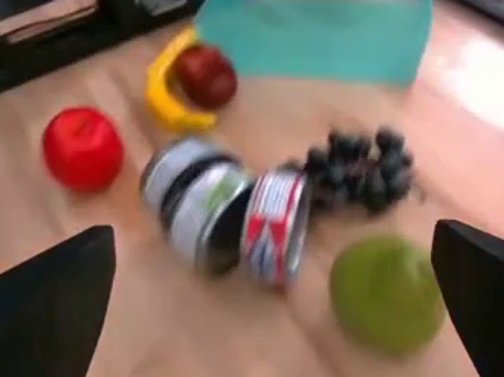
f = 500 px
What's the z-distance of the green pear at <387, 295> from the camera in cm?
30.8 cm
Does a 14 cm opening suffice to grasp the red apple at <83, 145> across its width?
yep
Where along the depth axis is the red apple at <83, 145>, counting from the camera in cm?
44.5 cm
